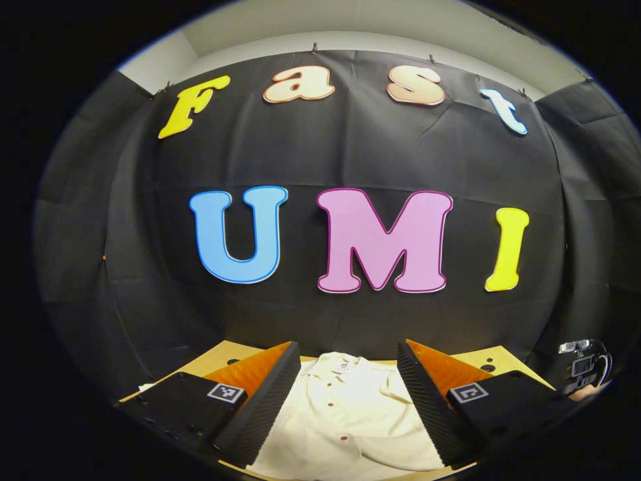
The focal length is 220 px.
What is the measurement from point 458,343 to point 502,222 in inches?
19.52

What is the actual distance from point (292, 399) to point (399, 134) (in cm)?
84.7

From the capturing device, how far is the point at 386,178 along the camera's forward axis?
20.50 inches

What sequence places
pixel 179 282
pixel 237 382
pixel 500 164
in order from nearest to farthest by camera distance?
pixel 237 382, pixel 500 164, pixel 179 282

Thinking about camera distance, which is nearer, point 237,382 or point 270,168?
point 237,382

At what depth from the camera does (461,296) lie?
0.527 meters

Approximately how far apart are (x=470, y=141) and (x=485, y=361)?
0.842 metres

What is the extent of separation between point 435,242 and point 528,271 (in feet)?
1.434

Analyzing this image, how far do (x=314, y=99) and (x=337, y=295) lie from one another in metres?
0.674

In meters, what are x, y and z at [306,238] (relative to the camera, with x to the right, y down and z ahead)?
(-0.037, -0.005, 0.572)

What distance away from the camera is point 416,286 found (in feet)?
1.767

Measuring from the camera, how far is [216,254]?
0.615 m

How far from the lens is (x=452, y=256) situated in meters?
0.516

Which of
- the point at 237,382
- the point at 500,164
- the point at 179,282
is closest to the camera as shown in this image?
the point at 237,382

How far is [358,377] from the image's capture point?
1.667 ft

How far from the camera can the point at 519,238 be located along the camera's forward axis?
1.539 feet

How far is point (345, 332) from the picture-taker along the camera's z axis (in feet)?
1.997

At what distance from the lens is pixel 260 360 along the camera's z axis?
0.360 ft

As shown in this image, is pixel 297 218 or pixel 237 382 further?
pixel 297 218

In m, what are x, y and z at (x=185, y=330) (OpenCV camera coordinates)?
(-0.597, 0.423, 0.707)

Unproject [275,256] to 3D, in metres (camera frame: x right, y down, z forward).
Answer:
(-0.128, 0.049, 0.590)

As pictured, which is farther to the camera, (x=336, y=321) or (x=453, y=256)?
(x=336, y=321)

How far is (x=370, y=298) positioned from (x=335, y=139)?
51.8 centimetres
